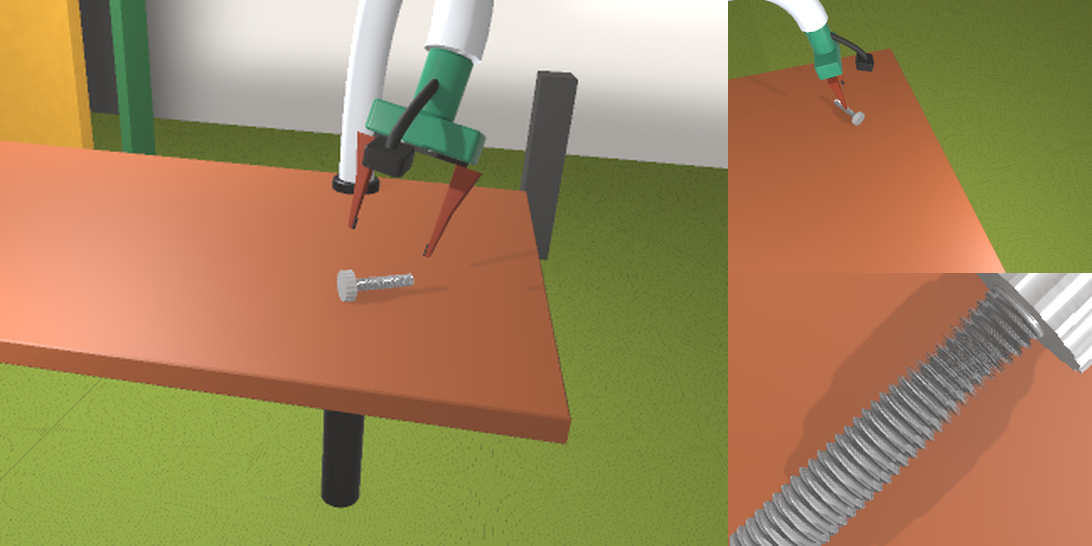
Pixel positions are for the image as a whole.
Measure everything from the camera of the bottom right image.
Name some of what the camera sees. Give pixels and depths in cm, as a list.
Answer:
- bolt (905, 417): 15.4 cm

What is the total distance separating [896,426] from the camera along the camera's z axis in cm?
15.4

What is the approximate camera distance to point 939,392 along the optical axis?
155 millimetres

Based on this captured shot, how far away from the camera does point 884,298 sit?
17.3 cm

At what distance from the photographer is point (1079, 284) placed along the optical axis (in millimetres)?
139
